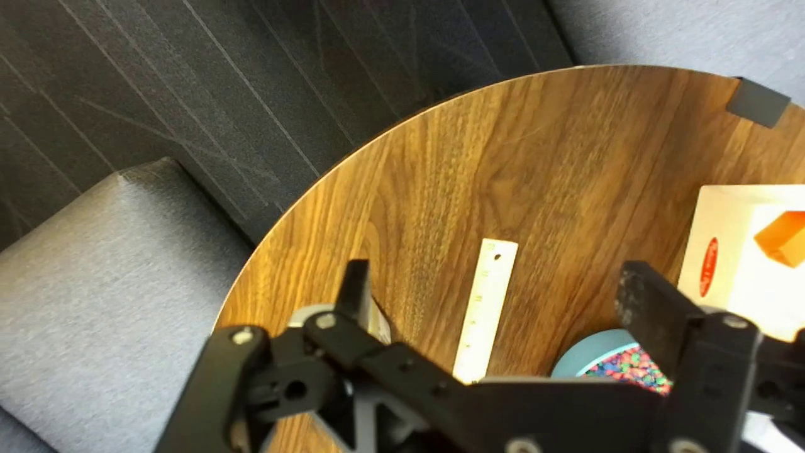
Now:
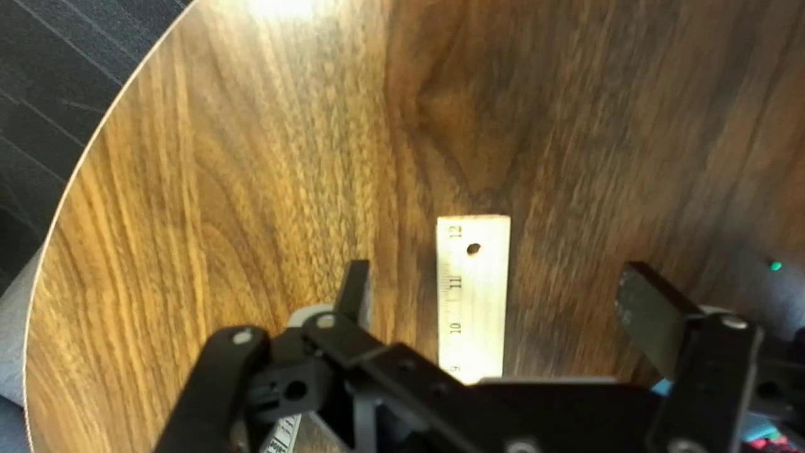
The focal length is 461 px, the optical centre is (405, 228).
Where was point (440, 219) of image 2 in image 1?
[484, 239]
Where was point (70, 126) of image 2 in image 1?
[79, 121]
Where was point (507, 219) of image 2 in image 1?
[516, 244]
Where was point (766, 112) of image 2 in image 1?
[634, 215]
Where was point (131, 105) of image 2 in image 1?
[357, 159]
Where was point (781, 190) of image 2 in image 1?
[638, 252]
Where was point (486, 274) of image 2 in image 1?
[501, 271]
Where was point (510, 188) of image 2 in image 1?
[520, 229]
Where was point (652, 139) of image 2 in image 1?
[586, 218]
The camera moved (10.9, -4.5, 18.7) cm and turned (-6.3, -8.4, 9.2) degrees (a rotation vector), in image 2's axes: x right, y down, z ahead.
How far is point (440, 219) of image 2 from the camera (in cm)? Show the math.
Same point in image 1: (484, 239)
Lens distortion: small
With the camera's turn undone = (484, 239) rotated by (6.3, 8.4, -9.2) degrees = (553, 169)
Parallax in x = 553 - 440 = 113 px
Pixels from centre = 553 - 405 = 148 px
Depth = (focal length * move right - pixels from centre * move ahead) / parallax = (461 * 10.9 - 148 * 18.7) / 113 = (5024.9 - 2767.6) / 113 = 2257.3 / 113 = 20.0 cm
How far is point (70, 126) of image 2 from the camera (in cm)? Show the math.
Same point in image 1: (79, 121)
Lens distortion: small
With the camera's turn undone = (79, 121) rotated by (6.3, 8.4, -9.2) degrees = (149, 124)
Parallax in x = 149 - 70 = 79 px
Pixels from centre = 149 - 405 = -256 px
Depth = (focal length * move right - pixels from centre * move ahead) / parallax = (461 * 10.9 - (-256) * 18.7) / 79 = (5024.9 - (-4787.2)) / 79 = 9812.1 / 79 = 124.2 cm
